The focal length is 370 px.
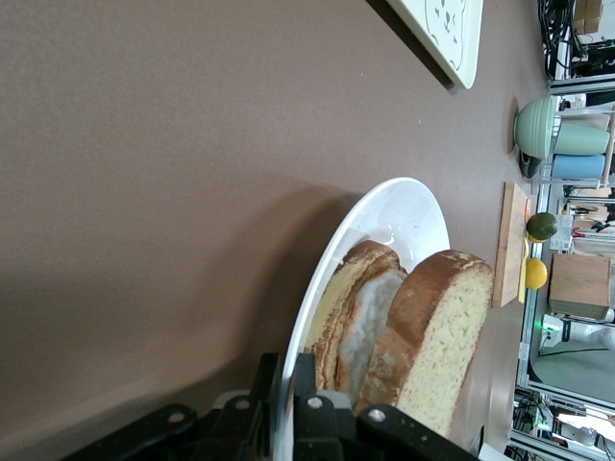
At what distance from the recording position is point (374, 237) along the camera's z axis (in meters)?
0.225

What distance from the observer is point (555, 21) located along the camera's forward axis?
3.327 feet

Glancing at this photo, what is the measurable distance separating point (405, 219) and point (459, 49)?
0.231m

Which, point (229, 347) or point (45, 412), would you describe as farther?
point (229, 347)

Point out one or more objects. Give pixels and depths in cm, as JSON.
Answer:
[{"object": "plate", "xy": [412, 216], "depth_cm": 24.2}]

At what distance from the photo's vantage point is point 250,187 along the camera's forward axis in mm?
157

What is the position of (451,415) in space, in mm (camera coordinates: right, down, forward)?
(83, 106, 217)

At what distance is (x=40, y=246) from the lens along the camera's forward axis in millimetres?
96

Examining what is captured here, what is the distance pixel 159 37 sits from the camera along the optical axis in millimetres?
118

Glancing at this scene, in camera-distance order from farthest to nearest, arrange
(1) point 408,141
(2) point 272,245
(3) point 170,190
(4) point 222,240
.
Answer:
(1) point 408,141
(2) point 272,245
(4) point 222,240
(3) point 170,190

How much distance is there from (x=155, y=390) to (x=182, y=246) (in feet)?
0.165

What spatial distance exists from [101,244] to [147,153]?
0.032 meters

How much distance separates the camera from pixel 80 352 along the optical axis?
10.6cm

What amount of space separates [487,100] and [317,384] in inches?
19.44

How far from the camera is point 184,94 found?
5.01 inches

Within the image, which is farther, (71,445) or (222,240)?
(222,240)

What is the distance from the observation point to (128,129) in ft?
0.369

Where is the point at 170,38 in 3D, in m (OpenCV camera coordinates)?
(-0.046, -0.064, 0.121)
